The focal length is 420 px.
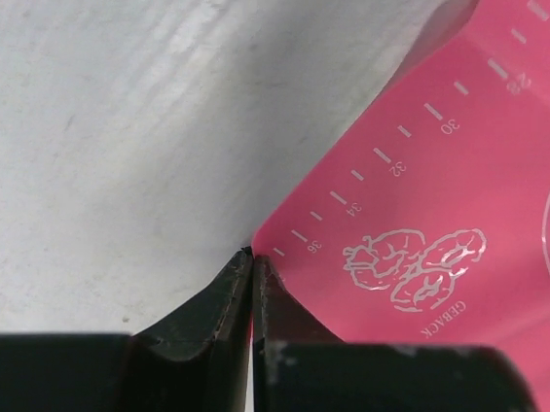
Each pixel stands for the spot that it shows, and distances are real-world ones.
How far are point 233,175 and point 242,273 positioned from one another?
3.2cm

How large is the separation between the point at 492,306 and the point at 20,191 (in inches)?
6.48

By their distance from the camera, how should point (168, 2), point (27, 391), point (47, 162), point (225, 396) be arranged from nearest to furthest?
1. point (27, 391)
2. point (225, 396)
3. point (168, 2)
4. point (47, 162)

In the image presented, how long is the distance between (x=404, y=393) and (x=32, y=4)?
0.424 ft

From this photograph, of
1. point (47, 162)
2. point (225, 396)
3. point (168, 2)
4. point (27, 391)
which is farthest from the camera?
point (47, 162)

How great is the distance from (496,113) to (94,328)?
0.534ft

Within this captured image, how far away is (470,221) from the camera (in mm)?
129

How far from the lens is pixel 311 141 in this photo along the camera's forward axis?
0.126 m

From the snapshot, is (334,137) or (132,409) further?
(334,137)

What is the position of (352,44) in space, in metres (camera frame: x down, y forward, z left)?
(-0.043, 0.112, -0.021)

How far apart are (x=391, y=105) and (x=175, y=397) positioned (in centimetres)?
9.5

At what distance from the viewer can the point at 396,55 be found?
0.113 meters

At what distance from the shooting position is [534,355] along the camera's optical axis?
0.532 feet

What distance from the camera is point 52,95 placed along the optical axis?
123 millimetres

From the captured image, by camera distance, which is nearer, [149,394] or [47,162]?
[149,394]

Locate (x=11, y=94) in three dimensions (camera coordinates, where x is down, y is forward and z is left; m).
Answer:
(-0.033, 0.124, 0.079)

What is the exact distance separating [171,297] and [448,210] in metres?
0.102

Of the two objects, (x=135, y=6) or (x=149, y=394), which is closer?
(x=149, y=394)

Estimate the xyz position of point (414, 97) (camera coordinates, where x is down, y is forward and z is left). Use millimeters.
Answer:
(-29, 114, -37)

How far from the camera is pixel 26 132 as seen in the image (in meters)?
0.129

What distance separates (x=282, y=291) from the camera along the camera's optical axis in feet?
0.346

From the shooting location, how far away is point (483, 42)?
0.345 ft

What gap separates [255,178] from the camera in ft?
0.436
